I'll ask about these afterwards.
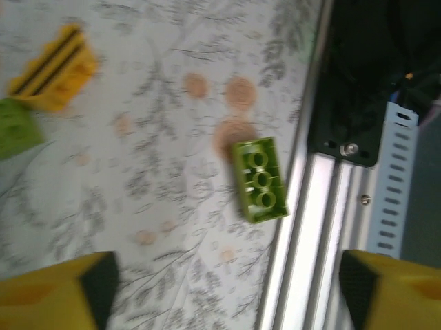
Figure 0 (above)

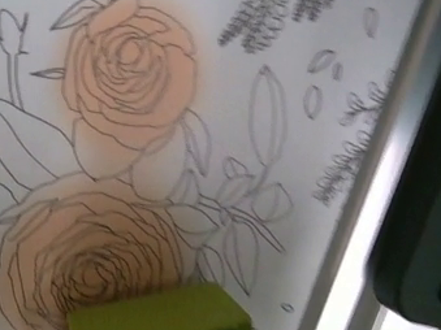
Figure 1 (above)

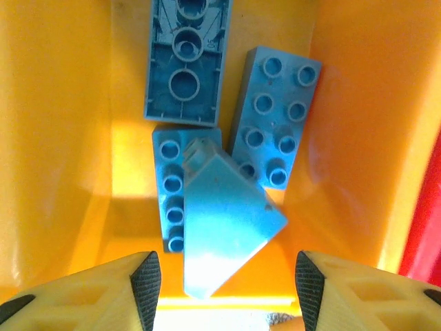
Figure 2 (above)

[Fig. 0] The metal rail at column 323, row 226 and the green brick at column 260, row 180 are 8.1 centimetres apart.
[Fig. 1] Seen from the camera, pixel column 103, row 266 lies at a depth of 10.1 centimetres.
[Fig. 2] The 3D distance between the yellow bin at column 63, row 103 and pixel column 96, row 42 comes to 3.6 centimetres.
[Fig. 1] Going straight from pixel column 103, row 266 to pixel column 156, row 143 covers 2.8 centimetres.
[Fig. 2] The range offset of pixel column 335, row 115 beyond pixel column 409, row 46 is 3.3 centimetres.
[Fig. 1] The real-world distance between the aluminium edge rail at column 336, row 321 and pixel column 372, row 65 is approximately 6.1 centimetres.
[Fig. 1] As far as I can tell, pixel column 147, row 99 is 10.0 centimetres from the camera.
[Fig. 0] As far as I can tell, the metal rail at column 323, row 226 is 24.2 centimetres from the camera.
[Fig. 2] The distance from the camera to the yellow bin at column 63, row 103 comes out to 8.6 centimetres.
